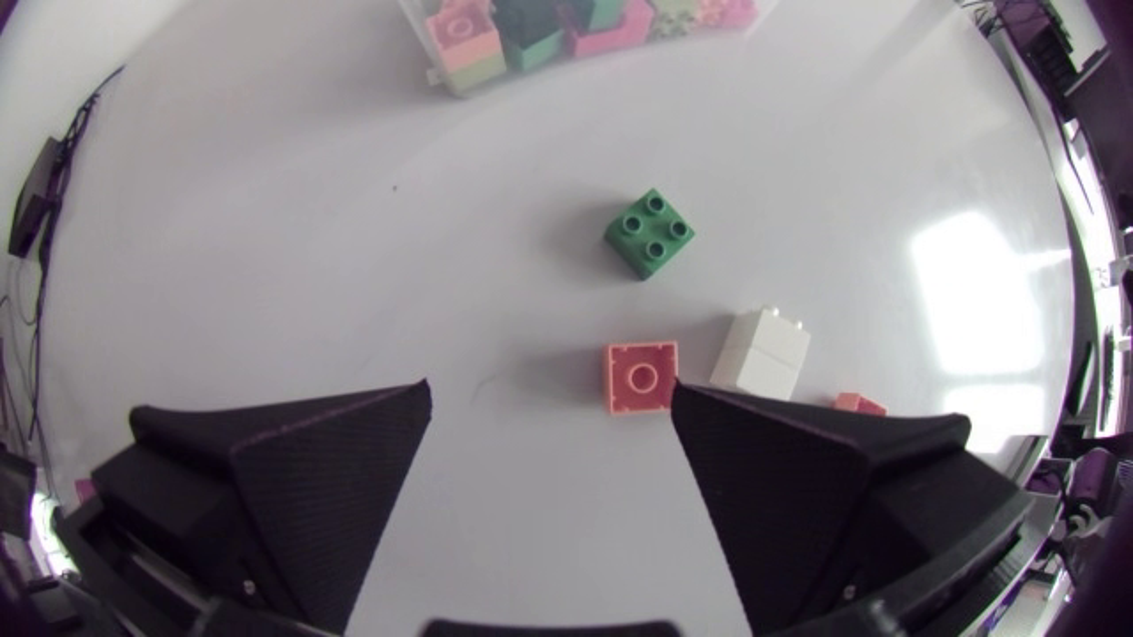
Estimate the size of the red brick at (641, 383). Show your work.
Actual size ≈ 3.0 cm
Opposite edges: (640, 344), (643, 412)
Size in pixels = √((643 − 640)² + (412 − 344)²) = 68 px
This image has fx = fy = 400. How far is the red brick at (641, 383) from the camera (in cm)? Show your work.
Depth = focal length × actual size / size in pixels = 400 × 3.0 / 68 = 17.6 cm
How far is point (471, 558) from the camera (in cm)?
17.6
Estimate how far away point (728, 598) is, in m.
0.169
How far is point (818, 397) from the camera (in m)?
0.189
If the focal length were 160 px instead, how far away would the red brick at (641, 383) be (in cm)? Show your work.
Depth = focal length × actual size / size in pixels = 160 × 3.0 / 68 = 7.1 cm
